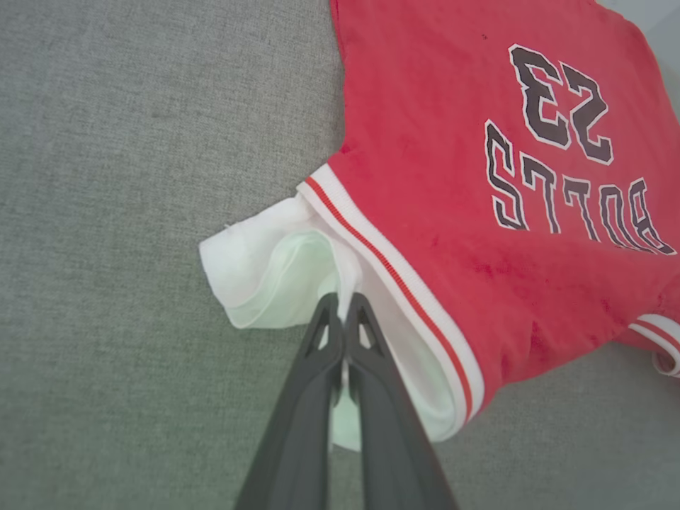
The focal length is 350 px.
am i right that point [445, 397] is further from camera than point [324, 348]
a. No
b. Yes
b
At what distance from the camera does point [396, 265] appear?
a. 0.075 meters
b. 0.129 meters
b
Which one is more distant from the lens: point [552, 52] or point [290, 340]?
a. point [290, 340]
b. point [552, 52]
b
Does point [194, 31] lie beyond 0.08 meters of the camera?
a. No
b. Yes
b
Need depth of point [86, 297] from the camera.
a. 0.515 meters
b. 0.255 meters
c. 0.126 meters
c
